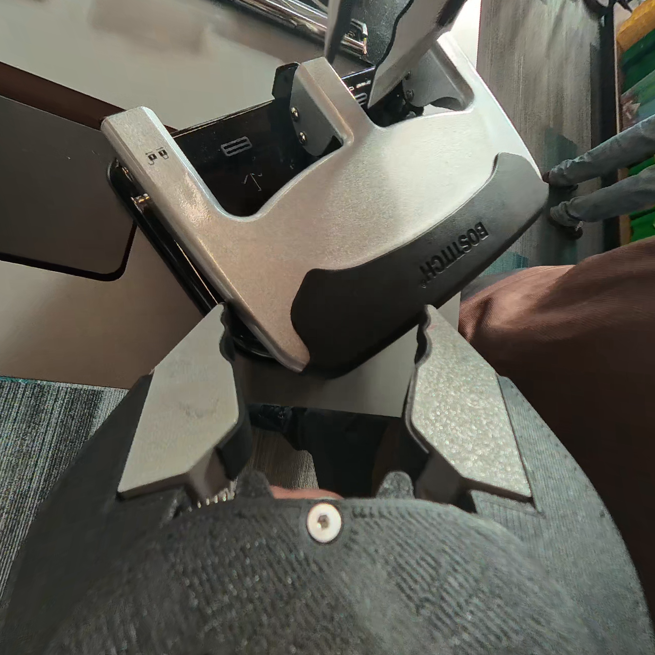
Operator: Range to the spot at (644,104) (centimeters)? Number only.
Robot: 176.1
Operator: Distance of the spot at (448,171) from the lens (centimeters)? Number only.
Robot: 17.4
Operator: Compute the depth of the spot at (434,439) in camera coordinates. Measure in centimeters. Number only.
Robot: 6.8
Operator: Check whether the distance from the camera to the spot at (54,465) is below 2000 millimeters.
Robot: yep
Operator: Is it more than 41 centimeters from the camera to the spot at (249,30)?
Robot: nope
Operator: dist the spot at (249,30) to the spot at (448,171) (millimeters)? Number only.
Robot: 203
